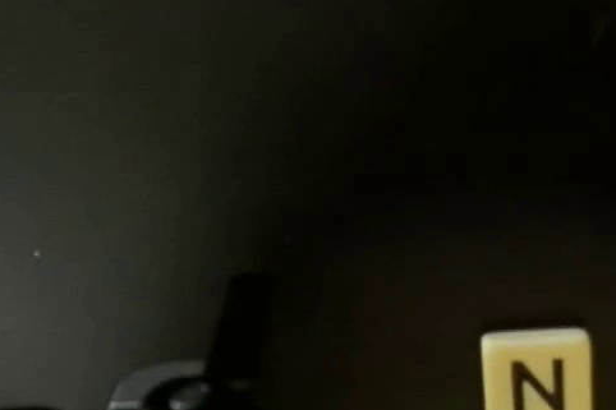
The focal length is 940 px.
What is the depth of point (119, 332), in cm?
17.5
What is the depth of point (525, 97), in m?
0.153
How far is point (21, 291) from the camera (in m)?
0.174
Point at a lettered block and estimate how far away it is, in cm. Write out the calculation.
Location: (533, 360)
Endpoints: (483, 384), (592, 378)
Span in pixels = sqrt((592 - 483)^2 + (384 - 378)^2) = 109 px
True span: about 2.0 cm
Distance from the camera = focal length * true span / span in pixels = 940 * 2.0 / 109 = 17.2 cm
